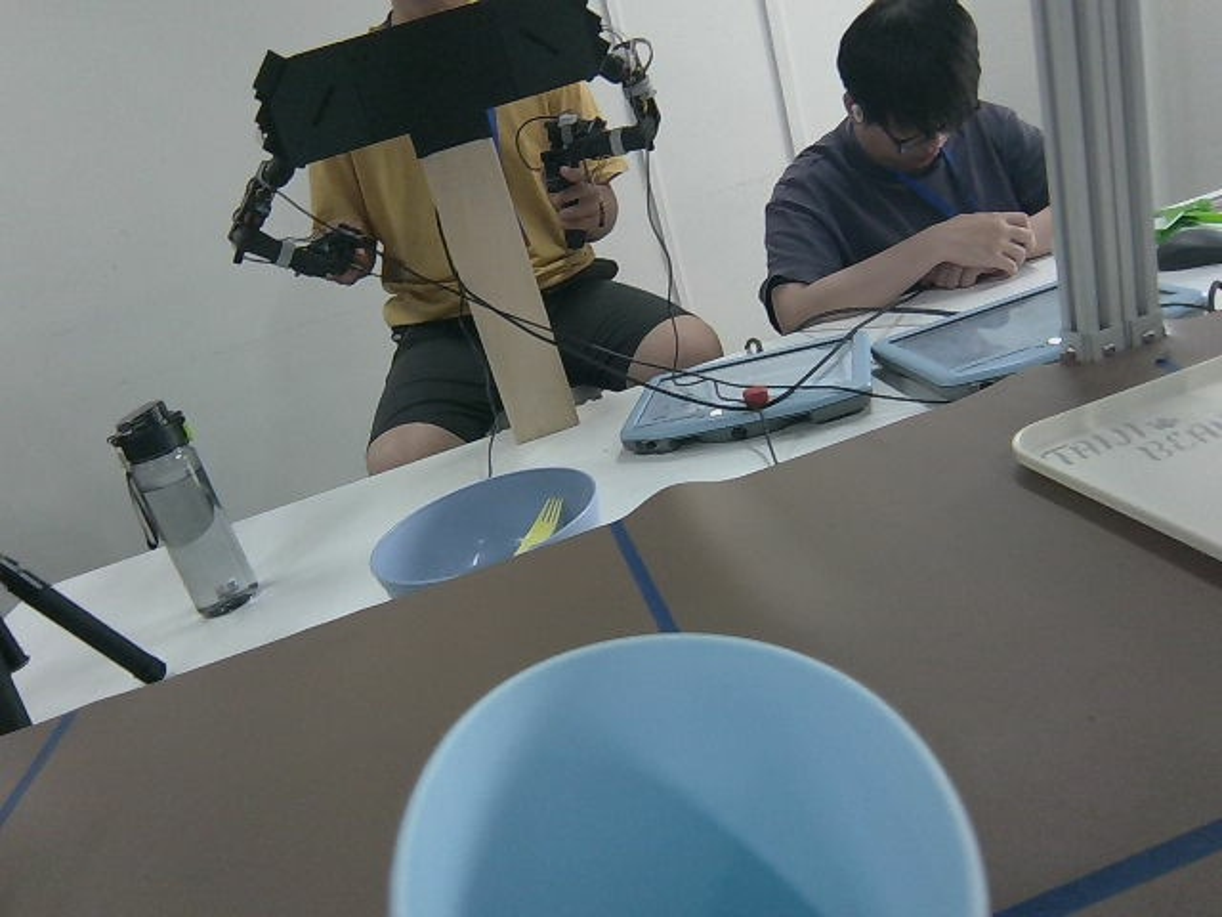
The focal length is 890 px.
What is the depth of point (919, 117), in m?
1.271
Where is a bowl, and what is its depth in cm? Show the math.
Pixel: (472, 526)
Edges: (372, 564), (594, 483)
Size in pixels = √((594 - 372)² + (564 - 483)²) = 236 px
Physical size ≈ 19.4 cm
Depth = focal length × physical size / size in pixels = 890 × 19.4 / 236 = 73.2 cm
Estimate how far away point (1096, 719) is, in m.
0.346
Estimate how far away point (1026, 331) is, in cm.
98.1
